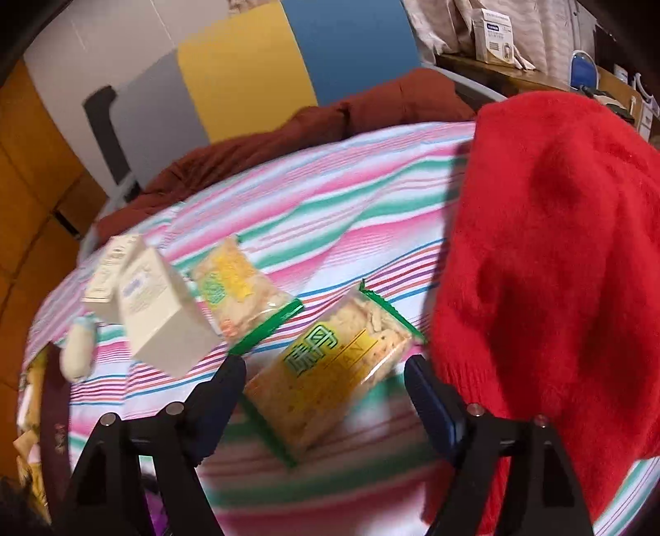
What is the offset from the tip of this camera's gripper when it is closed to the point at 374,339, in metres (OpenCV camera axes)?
(0.026, -0.009, 0.002)

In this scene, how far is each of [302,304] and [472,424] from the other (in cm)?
12.5

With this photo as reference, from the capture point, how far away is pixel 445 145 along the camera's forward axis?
23.5 centimetres

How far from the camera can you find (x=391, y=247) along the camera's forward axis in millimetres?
180

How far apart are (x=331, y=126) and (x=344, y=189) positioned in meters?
0.12

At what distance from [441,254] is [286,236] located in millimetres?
127

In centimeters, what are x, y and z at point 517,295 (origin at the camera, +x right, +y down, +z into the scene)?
(9.2, 0.4, 9.5)

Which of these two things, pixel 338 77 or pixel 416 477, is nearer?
pixel 416 477

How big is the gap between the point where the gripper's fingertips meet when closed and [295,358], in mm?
17

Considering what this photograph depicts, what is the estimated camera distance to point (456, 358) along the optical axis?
0.375 feet

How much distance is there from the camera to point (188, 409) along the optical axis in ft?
0.23

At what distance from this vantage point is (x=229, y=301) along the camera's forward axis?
6.50 inches

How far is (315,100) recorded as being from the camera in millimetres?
626

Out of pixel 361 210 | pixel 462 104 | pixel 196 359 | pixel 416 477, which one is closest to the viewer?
pixel 416 477

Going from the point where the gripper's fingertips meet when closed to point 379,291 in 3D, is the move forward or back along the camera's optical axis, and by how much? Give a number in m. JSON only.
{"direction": "forward", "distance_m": 0.034}

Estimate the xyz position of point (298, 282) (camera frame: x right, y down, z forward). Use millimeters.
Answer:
(-19, -3, 185)

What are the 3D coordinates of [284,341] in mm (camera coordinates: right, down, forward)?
(-25, 35, 158)

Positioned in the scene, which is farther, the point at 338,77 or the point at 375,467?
the point at 338,77

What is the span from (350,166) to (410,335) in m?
0.20

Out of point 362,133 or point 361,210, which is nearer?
point 361,210

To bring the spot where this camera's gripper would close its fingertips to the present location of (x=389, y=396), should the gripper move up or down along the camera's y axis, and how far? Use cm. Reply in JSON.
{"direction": "down", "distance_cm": 2.3}

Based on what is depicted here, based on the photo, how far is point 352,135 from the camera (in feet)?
0.95

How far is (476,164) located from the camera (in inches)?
6.12

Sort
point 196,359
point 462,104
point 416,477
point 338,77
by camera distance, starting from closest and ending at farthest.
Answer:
point 416,477 → point 196,359 → point 462,104 → point 338,77

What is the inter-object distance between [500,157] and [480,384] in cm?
16.5

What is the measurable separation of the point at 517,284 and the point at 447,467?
99 millimetres

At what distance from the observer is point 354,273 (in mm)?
175
